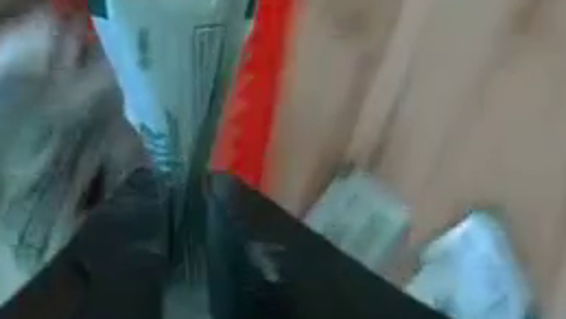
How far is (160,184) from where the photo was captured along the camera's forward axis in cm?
10.2

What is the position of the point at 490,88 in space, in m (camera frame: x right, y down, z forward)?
(0.076, -0.028, 0.287)

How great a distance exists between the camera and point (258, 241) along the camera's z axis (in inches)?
3.35

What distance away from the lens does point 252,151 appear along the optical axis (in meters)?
0.18

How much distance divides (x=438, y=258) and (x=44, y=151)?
148 mm

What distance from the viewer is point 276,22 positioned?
0.606 ft

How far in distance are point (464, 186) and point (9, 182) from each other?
0.17m

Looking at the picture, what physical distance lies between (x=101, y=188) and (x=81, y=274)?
0.12 metres

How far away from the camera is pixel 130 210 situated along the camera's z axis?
9.1 centimetres

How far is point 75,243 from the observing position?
7.9cm

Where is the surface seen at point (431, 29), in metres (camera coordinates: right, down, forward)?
(0.054, -0.049, 0.278)

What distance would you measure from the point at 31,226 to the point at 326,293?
0.12 m

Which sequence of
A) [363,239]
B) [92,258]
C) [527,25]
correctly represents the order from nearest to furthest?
1. [92,258]
2. [363,239]
3. [527,25]

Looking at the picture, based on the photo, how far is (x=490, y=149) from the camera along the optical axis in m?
0.28

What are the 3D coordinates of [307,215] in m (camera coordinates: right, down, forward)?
(0.007, 0.018, 0.247)

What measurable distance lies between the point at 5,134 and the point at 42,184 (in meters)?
0.02

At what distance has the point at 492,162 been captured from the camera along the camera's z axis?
0.934ft

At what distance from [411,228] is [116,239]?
0.20 metres

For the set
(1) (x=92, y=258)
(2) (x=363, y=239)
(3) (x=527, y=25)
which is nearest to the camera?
(1) (x=92, y=258)

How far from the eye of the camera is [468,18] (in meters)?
0.29

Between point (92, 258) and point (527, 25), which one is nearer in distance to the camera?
point (92, 258)

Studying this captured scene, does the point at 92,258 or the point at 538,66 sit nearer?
the point at 92,258
